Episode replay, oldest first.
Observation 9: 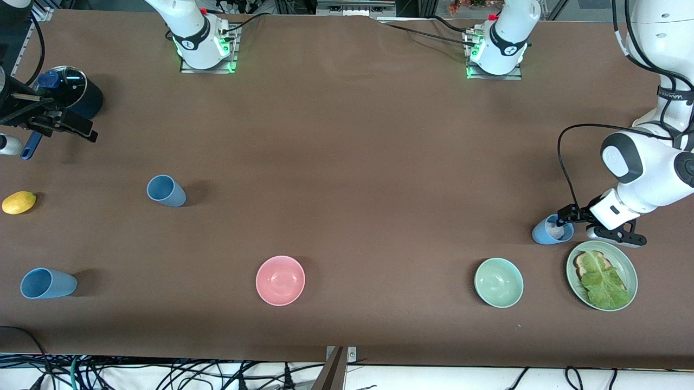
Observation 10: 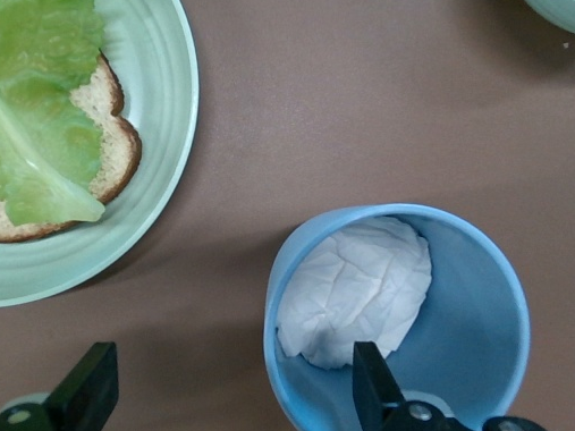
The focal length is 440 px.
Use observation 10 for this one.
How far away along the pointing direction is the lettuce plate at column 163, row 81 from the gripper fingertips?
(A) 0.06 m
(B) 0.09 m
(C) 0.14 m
(A)

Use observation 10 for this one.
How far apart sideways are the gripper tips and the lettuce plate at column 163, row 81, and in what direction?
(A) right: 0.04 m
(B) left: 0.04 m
(B)

